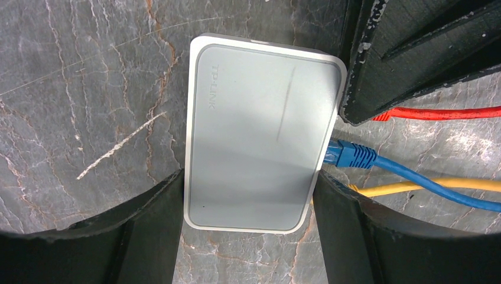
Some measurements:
To push the blue plug away from the white switch, which side of the blue plug does my hand go on, right or left, from the camera's view?
A) left
B) right
Answer: A
If you subtract the horizontal image position of the blue plug from that of the white switch, measured from the left edge, is the result positive?
A) no
B) yes
Answer: A
